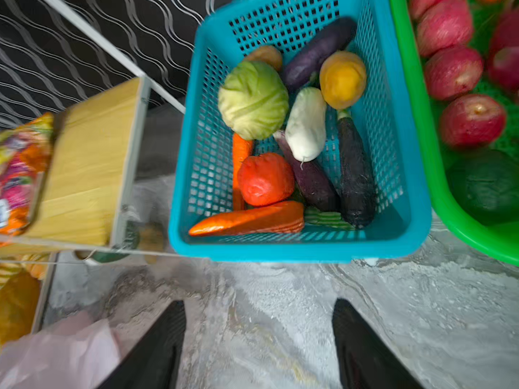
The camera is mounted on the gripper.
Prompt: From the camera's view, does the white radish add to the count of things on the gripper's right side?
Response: yes

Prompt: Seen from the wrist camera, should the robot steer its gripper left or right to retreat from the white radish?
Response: left

